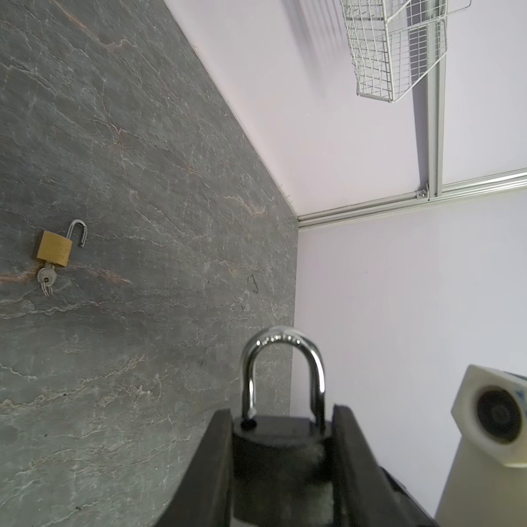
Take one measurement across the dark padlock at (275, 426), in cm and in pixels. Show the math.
Real size ≈ 2.8 cm
Endpoints: (233, 427), (326, 426)
Size in pixels = √((326 - 233)² + (427 - 426)²) = 93 px
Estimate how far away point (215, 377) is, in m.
0.459
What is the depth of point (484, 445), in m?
0.133
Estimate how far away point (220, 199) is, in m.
0.532
